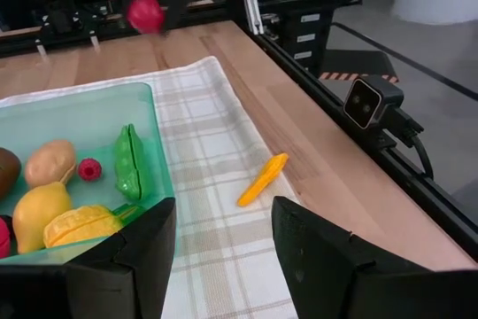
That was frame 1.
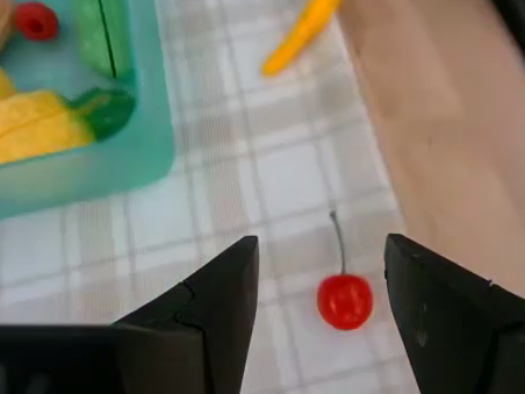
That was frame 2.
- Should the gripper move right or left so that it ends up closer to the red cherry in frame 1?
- Left
